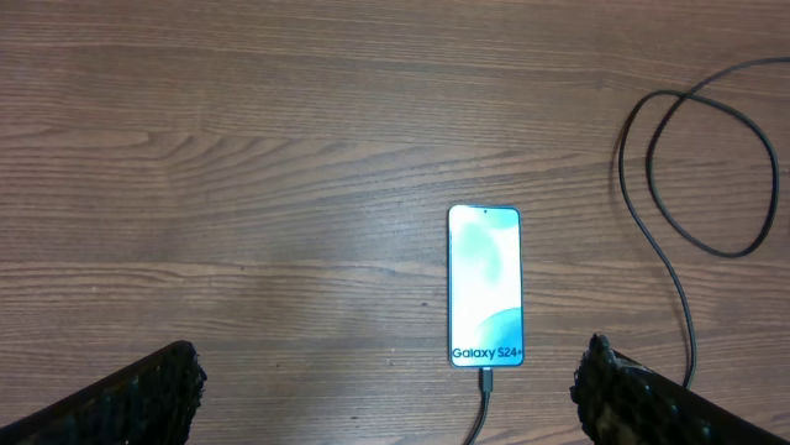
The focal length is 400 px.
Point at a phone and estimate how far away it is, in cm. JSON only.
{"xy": [484, 228], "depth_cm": 40.9}
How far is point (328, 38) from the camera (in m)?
0.42
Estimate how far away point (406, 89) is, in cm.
42.7
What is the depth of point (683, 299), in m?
0.43
